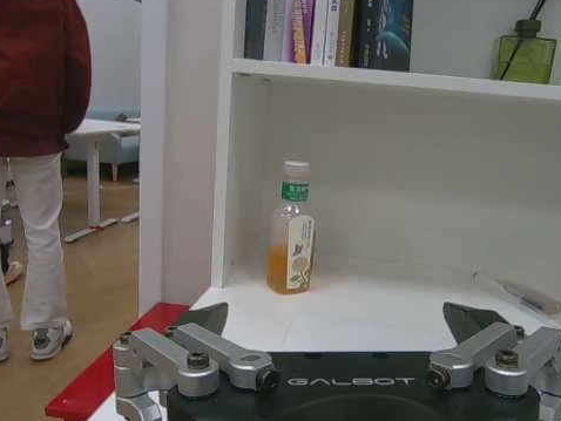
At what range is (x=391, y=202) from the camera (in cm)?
88.6

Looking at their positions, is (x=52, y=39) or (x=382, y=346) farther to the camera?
(x=52, y=39)

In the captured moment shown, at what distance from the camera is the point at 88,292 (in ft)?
8.106

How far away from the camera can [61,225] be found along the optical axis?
135.79 inches

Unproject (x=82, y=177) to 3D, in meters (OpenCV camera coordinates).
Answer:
(-2.045, -0.342, 4.935)

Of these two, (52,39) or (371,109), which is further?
(52,39)

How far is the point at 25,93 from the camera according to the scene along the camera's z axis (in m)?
1.596

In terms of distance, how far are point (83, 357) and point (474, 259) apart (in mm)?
1607

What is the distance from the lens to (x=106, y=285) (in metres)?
2.583

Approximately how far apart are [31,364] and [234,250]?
1457 millimetres

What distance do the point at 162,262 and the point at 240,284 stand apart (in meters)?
0.325

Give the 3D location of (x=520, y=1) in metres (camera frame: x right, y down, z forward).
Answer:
(0.416, -0.363, 0.765)

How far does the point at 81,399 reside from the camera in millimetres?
701

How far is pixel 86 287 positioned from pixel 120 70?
401.4 centimetres

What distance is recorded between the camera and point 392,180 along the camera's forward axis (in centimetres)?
87.6

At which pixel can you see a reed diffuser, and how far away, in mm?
(525, 51), 747 mm

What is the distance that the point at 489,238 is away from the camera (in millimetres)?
861

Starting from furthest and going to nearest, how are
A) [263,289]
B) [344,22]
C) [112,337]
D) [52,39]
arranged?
1. [112,337]
2. [52,39]
3. [263,289]
4. [344,22]
